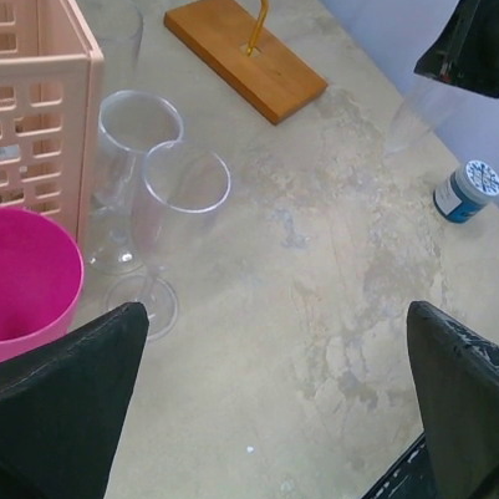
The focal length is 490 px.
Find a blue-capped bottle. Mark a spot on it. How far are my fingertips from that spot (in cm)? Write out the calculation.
Where the fingertips would meet: pixel (275, 312), depth: about 14.8 cm
Blue-capped bottle: pixel (472, 186), depth: about 63.5 cm
Forward = object depth - fingertip depth = 63.5 - 14.8 = 48.7 cm
Right of the fingertips: about 23.1 cm
Down from the fingertips: about -8.4 cm
Straight-line distance = sqrt(forward^2 + right^2 + down^2) = sqrt(48.7^2 + 23.1^2 + (-8.4)^2) = 54.6 cm
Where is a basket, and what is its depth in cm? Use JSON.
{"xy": [15, 36], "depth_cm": 28.3}
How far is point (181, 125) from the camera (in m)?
0.35
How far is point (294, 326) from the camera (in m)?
0.51
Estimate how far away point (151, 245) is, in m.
0.32
